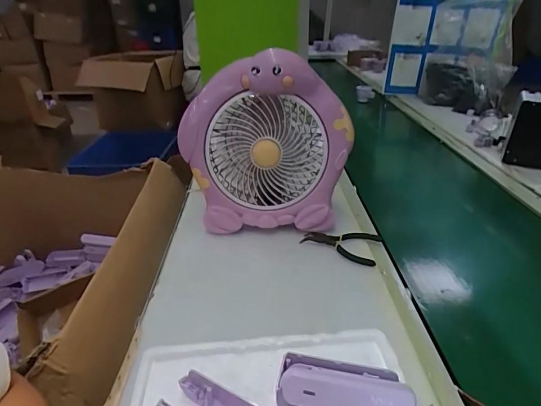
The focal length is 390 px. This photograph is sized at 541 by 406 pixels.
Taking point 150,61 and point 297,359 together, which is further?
point 150,61

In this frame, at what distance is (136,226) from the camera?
29.68 inches

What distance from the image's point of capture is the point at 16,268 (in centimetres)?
103.8

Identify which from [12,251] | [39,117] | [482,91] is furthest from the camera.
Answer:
[39,117]

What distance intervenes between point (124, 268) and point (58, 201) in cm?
42.0

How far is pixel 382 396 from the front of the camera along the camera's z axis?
0.310 m

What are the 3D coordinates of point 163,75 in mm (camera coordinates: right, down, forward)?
(-654, -778, 2378)

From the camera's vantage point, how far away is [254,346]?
1.337 feet

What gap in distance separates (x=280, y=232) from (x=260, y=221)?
0.038 metres

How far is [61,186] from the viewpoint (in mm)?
1024

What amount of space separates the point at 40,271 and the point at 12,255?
0.347 feet

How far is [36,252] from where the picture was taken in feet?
3.520

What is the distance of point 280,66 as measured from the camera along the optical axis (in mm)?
538

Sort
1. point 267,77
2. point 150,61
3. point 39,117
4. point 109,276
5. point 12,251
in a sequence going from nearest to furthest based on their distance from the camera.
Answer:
point 267,77 → point 109,276 → point 12,251 → point 39,117 → point 150,61

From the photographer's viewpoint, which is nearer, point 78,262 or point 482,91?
point 78,262

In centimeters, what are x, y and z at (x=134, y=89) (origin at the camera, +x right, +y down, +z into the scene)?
(-81.8, -68.2, 234.4)

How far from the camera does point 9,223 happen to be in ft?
3.456

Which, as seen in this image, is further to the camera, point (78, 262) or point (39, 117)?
point (39, 117)

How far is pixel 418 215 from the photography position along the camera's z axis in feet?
5.580

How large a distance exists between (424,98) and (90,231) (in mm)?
1246

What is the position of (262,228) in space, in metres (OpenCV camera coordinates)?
(-0.012, 0.042, 0.632)

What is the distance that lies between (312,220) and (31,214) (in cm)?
83.5

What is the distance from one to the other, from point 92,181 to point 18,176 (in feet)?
0.632
